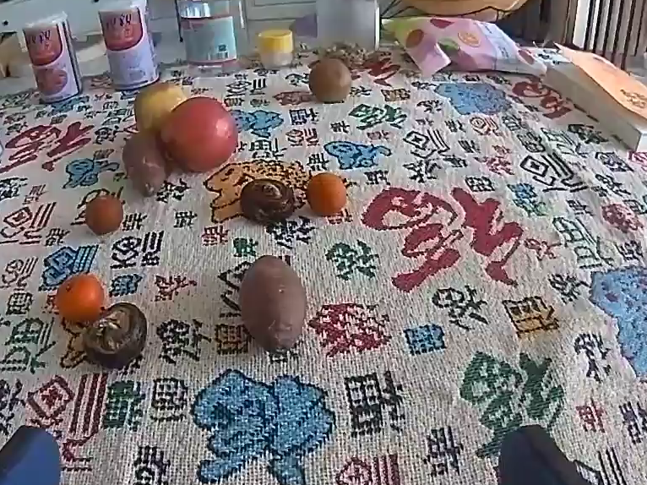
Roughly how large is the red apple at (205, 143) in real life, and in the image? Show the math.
Physical span ≈ 6.4 cm
Opposite edges: (178, 105), (221, 165)
Apparent span = √((221 − 178)² + (165 − 105)²) = 74 px
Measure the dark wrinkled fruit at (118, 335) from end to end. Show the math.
Physical span ≈ 4.2 cm
Opposite edges: (92, 361), (142, 312)
Apparent span = √((142 − 92)² + (361 − 312)²) = 70 px
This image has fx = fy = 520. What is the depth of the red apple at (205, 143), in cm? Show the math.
Distance from the camera = focal length × physical span / apparent span = 520 × 6.4 / 74 = 45.0 cm
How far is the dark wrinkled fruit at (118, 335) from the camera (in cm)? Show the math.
Distance from the camera = focal length × physical span / apparent span = 520 × 4.2 / 70 = 31.2 cm
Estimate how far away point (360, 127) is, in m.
0.504
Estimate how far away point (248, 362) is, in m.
0.296
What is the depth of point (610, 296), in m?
0.304
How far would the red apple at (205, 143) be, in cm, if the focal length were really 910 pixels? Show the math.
Distance from the camera = focal length × physical span / apparent span = 910 × 6.4 / 74 = 78.7 cm
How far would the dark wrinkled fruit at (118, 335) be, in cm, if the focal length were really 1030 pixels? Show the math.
Distance from the camera = focal length × physical span / apparent span = 1030 × 4.2 / 70 = 61.8 cm
